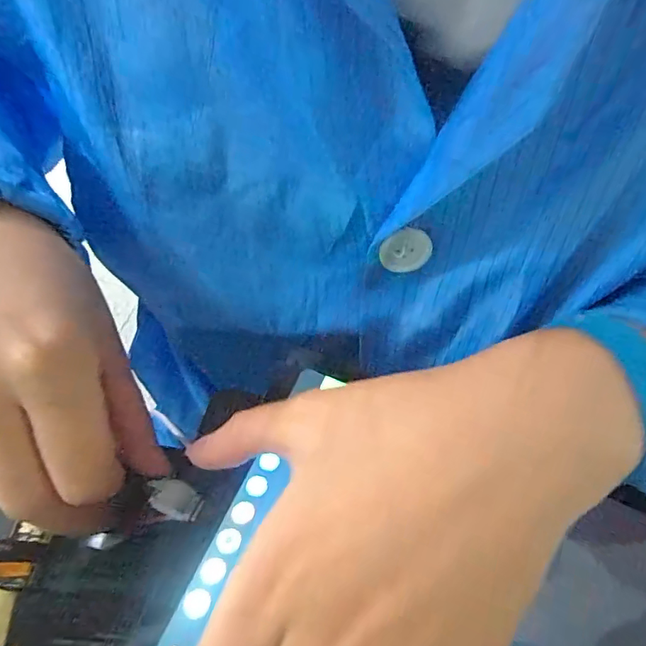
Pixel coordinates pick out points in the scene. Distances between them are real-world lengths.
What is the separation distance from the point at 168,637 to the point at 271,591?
5.8 cm

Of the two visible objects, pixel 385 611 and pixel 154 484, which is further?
pixel 154 484

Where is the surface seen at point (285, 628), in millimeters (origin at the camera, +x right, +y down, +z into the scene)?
(-8, 71, 104)

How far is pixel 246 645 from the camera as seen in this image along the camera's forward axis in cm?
10.5

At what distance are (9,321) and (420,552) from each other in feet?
0.416

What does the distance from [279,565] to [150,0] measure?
0.174 meters

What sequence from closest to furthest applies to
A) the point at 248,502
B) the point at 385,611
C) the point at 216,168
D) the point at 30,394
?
the point at 385,611
the point at 30,394
the point at 248,502
the point at 216,168

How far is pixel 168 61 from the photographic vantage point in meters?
0.170

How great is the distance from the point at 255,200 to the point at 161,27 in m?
0.061

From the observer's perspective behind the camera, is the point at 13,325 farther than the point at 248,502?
No

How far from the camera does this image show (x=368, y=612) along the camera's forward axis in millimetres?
102

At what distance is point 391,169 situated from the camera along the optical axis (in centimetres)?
15.5

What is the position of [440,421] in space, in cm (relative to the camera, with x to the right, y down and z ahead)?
(2.9, 2.5, 11.4)

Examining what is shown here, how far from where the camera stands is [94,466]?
14.1 centimetres

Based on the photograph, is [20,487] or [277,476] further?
[277,476]

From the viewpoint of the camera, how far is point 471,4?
12.4 centimetres

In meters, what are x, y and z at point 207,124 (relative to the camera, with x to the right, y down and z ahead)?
(-0.042, -0.072, 0.179)

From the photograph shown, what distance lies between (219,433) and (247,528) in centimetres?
3.5

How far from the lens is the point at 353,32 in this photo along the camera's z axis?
129 mm

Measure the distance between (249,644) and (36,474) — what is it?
0.260ft

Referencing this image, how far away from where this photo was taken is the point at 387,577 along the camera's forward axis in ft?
0.337

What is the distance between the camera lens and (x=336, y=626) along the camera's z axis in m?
0.102

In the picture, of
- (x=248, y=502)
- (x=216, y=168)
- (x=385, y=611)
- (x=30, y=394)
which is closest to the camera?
(x=385, y=611)
